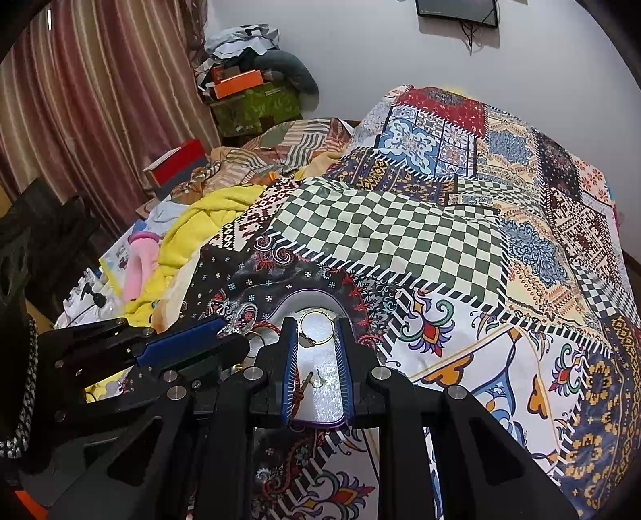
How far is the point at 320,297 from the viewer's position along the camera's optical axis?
0.183 meters

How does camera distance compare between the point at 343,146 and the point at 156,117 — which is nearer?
the point at 343,146

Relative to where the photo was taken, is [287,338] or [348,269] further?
[348,269]

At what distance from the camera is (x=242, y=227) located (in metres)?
0.295

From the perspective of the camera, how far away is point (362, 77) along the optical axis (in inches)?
45.72

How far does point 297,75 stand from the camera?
47.60 inches

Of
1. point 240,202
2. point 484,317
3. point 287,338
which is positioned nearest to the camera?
point 287,338

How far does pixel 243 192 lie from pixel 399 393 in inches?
16.86

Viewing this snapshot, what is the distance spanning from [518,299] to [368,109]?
1508 mm

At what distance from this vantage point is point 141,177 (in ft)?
4.119

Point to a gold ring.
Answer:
(315, 331)

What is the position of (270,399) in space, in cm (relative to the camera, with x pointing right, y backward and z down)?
(-1.5, -6.8, 4.4)

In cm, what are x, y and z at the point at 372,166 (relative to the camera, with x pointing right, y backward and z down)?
(9.7, -43.2, -17.4)

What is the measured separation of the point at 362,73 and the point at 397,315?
1495 mm

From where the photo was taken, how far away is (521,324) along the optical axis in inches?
5.84

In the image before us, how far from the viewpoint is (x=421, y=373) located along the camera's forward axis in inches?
6.30

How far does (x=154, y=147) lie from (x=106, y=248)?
2.431 feet

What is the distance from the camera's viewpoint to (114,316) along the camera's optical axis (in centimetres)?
35.8
